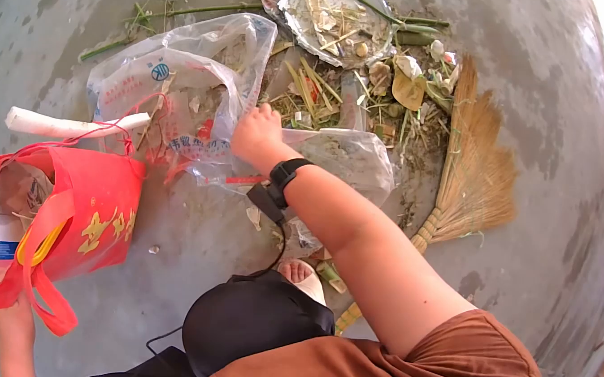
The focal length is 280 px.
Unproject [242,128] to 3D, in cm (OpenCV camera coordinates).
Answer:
(-10.1, -10.5, 46.3)

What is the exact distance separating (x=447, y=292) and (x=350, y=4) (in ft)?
2.24

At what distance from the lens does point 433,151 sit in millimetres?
701

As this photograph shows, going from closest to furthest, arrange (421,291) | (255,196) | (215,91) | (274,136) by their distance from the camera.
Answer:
(421,291)
(255,196)
(274,136)
(215,91)

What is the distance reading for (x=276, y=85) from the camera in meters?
0.61

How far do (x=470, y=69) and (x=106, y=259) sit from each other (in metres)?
1.02

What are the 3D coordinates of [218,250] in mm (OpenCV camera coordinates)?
(-205, 156, 652)

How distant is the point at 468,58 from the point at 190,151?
79.0 cm

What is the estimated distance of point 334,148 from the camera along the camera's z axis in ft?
2.00

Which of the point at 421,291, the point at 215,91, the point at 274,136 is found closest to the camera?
the point at 421,291

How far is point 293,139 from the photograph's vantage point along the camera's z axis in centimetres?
57.0

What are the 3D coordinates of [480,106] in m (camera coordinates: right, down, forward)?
(0.539, -0.228, 0.666)

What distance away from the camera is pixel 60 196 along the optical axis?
0.20m

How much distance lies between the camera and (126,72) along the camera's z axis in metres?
0.51

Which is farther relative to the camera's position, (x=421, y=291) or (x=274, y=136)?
(x=274, y=136)

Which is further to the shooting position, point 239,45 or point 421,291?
point 239,45

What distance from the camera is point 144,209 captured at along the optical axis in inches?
24.15

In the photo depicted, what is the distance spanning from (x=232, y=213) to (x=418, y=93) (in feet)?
1.83

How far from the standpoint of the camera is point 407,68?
2.053 feet

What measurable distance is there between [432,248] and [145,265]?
768mm

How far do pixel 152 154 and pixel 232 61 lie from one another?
0.31 m

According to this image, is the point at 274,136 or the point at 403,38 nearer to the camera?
the point at 274,136

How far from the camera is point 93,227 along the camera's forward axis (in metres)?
0.31
